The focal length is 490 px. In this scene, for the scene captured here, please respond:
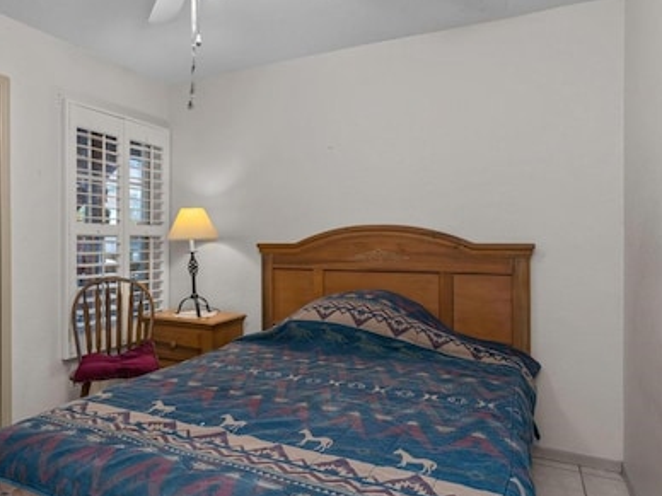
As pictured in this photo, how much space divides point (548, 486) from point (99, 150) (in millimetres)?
3226

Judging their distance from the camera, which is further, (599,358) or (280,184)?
(280,184)

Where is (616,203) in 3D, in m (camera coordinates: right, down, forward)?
(1.44, -0.23, 2.70)

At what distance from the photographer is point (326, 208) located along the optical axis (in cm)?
332

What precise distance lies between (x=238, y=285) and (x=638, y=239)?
2.42 m

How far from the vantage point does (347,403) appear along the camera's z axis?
1.86 m

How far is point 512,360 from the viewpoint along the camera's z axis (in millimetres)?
2594

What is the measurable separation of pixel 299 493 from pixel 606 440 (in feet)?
7.17

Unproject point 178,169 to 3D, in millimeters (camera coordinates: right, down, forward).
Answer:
(-1234, -629, 3782)

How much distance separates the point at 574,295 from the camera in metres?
2.78

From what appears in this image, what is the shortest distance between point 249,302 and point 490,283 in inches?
64.7

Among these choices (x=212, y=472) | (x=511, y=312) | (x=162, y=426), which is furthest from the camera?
(x=511, y=312)

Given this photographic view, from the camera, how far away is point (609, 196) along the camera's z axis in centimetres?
271

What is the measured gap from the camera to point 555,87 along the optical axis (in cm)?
281

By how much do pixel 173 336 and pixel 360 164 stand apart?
1726mm

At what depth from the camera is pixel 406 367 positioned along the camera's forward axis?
2.39 meters

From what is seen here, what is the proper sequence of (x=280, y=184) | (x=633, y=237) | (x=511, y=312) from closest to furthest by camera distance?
(x=633, y=237)
(x=511, y=312)
(x=280, y=184)

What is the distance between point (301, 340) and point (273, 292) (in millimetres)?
690

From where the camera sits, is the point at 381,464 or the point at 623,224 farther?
the point at 623,224

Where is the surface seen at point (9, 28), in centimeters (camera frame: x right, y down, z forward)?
(-183, -125, 256)

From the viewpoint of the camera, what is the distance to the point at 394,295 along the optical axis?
292cm

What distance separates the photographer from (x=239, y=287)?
3.58m
